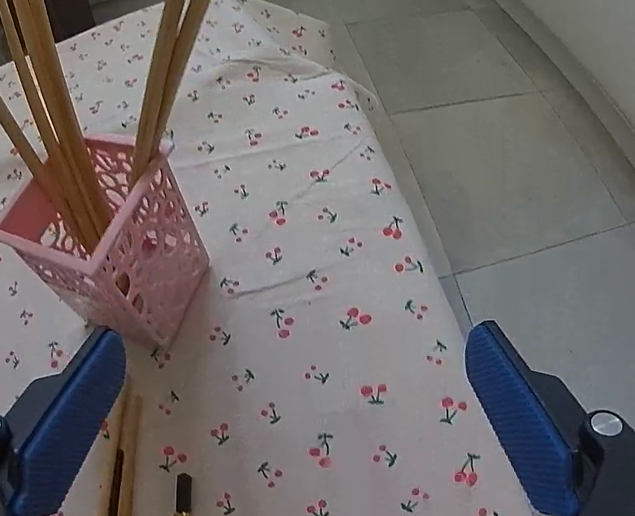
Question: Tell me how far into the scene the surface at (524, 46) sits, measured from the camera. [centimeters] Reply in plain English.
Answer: The z-distance from the camera to the surface at (524, 46) is 78.7 cm.

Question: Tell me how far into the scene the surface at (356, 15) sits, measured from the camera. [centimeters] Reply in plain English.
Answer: The z-distance from the camera to the surface at (356, 15) is 87.5 cm.

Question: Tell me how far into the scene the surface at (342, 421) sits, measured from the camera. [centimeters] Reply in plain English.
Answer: The z-distance from the camera to the surface at (342, 421) is 23.2 cm.

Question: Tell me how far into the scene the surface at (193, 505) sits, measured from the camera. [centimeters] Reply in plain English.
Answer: The z-distance from the camera to the surface at (193, 505) is 21.2 cm.

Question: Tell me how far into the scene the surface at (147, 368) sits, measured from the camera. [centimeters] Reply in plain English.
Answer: The z-distance from the camera to the surface at (147, 368) is 25.4 cm.

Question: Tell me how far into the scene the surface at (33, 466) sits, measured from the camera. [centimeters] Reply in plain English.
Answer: The z-distance from the camera to the surface at (33, 466) is 6.5 cm.

